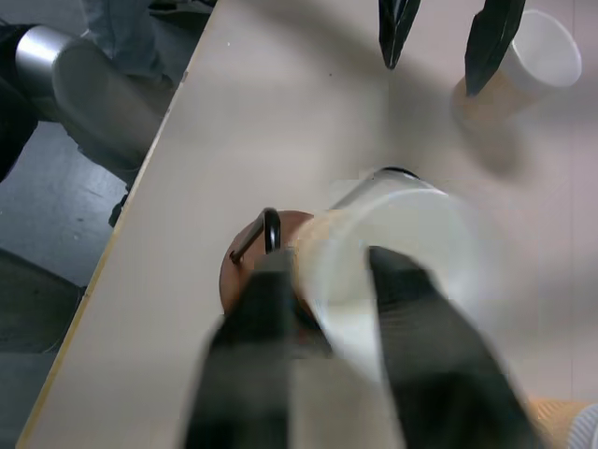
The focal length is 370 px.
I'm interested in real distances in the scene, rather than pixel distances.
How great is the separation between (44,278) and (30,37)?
26.2cm

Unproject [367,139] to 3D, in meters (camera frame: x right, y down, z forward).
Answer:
(0.064, -0.074, 0.322)

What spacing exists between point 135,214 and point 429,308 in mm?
231

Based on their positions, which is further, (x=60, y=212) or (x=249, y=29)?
(x=60, y=212)

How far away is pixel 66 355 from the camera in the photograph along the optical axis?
0.224 m

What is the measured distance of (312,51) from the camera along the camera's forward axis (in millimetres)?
333

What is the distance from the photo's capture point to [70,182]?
103.7cm

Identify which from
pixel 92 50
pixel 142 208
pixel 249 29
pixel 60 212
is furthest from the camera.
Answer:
pixel 60 212

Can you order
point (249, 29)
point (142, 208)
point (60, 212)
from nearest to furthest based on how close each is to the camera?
point (142, 208)
point (249, 29)
point (60, 212)

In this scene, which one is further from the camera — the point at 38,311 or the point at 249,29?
the point at 38,311

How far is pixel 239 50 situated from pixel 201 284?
0.199 metres

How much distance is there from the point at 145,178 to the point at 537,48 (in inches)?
13.05

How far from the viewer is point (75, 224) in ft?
3.338

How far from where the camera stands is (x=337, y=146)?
31.2cm

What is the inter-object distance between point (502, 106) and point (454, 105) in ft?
0.147

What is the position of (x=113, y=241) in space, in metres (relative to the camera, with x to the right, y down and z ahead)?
(-0.122, 0.011, 0.248)

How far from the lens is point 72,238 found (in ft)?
3.302

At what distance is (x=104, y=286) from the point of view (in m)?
0.239

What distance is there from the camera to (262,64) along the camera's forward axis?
1.032 feet

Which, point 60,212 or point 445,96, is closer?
point 445,96

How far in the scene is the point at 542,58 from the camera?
30.2 cm

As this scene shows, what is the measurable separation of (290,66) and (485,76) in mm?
175

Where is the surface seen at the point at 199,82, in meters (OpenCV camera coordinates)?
(-0.076, -0.114, 0.294)
